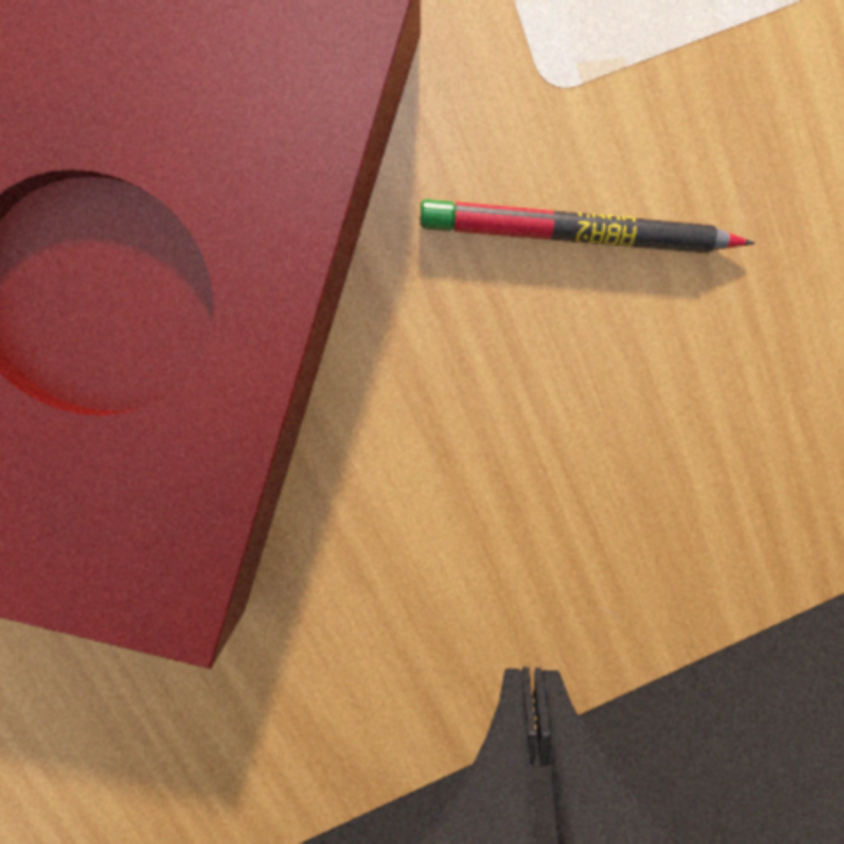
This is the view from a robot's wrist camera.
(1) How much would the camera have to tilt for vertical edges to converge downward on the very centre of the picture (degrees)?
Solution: 10°.
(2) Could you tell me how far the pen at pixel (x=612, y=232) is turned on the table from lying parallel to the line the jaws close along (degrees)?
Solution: 3°.
